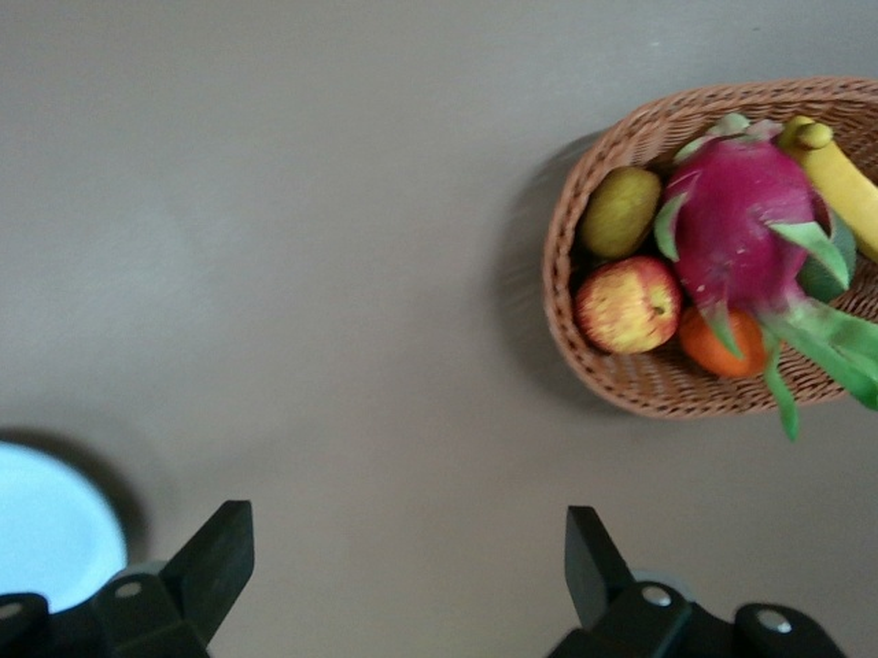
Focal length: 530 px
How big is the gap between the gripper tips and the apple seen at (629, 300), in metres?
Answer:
0.262 m.
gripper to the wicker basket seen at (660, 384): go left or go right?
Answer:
Right.
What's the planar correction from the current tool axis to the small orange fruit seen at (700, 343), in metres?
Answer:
Right by 0.209 m, up by 0.034 m.
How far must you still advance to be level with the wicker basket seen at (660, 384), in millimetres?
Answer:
269 mm.
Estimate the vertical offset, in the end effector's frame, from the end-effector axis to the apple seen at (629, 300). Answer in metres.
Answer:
Up by 0.068 m.
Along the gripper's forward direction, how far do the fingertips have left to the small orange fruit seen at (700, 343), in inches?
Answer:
9.9 in.
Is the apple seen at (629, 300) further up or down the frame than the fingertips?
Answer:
Up.
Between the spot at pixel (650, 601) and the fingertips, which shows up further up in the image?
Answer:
The fingertips.
